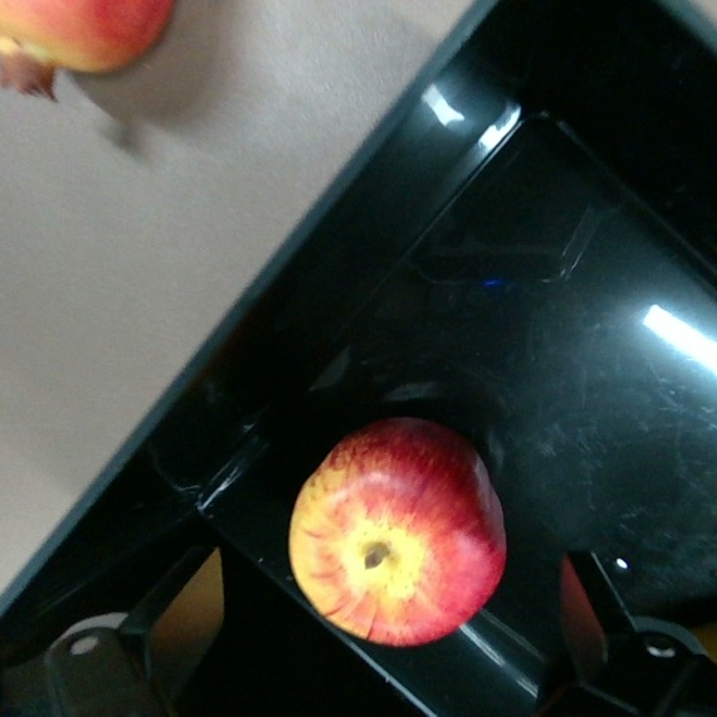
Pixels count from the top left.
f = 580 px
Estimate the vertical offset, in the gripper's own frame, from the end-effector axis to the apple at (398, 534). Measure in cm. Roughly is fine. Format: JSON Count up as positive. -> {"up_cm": 1}
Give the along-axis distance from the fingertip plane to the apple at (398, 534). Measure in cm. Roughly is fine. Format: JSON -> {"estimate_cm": 1}
